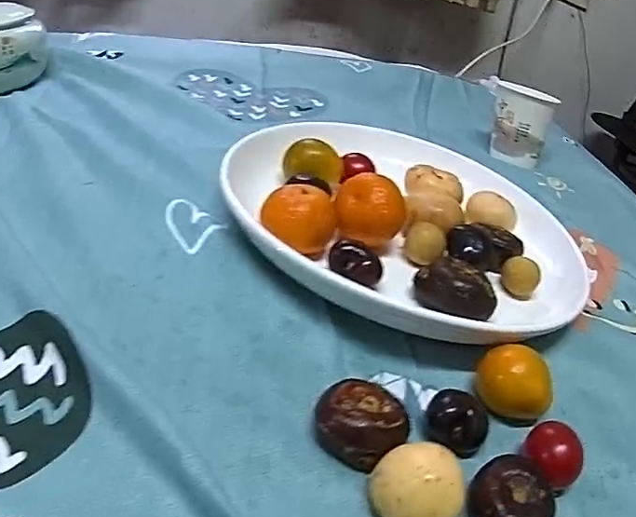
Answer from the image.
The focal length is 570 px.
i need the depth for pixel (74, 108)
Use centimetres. 48.5 cm
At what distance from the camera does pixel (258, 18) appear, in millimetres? 1173 mm
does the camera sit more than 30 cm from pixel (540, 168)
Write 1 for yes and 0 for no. 1
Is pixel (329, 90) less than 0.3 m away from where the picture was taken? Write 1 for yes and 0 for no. 0
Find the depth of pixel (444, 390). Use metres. 0.256 m
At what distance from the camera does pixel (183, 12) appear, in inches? 44.6 in
